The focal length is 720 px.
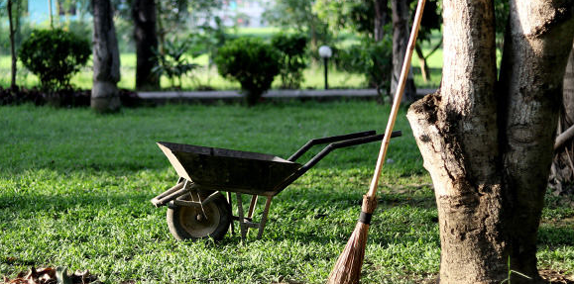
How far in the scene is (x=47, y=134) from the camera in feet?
32.3

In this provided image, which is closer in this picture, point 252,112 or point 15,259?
point 15,259

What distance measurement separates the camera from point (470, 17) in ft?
12.0

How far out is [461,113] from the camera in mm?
3702

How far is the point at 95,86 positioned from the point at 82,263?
320 inches

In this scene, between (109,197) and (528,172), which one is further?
(109,197)

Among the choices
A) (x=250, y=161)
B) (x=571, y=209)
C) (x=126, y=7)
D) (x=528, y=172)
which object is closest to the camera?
(x=528, y=172)

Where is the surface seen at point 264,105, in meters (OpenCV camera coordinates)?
(-0.44, -0.70, 13.63)

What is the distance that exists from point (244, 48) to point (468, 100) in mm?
9944

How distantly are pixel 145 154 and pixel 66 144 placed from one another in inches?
50.9

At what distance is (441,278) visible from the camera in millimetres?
3930

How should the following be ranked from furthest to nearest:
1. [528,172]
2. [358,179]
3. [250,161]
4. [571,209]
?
[358,179] → [571,209] → [250,161] → [528,172]

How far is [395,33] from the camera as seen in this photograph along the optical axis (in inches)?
480

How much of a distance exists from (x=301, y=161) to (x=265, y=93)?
5.94 metres

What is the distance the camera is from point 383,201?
6359mm

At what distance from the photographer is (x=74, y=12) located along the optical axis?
127 feet

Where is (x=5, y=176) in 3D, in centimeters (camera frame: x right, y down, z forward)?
(-283, 35, 713)

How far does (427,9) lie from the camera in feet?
61.3

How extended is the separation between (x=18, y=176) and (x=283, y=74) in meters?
8.87

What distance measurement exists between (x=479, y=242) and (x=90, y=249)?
2.54 meters

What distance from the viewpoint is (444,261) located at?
12.8ft

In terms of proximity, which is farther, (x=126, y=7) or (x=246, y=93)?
(x=126, y=7)

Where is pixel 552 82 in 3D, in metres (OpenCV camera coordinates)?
(1.34, -0.30, 3.63)
